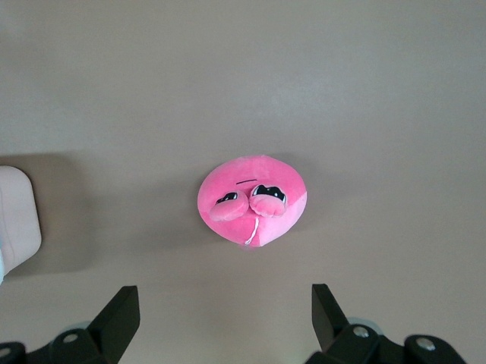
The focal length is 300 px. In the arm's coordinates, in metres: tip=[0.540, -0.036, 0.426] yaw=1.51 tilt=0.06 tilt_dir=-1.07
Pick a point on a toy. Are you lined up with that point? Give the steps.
Toy: pixel (252, 199)
Going straight down, the gripper lands at: (245, 198)
Gap right in the image ≈ 0.010 m
Gap up in the image ≈ -0.001 m
Image right, in the arm's axes = (cos(yaw), sin(yaw)) = (cos(1.51), sin(1.51)) = (0.061, 0.998)
Image up, in the arm's axes = (-sin(yaw), cos(yaw)) = (-0.998, 0.061)
Move = gap right × image right + gap up × image up = 0.010 × (0.061, 0.998) + (-0.001) × (-0.998, 0.061) = (0.002, 0.010) m
Goal = tip + move = (0.540, -0.036) + (0.002, 0.010) = (0.542, -0.026) m
Distance to move = √(0.002² + 0.010²) = 0.010 m
Lined up (within 0.02 m)? 0.010 < 0.02, so yes
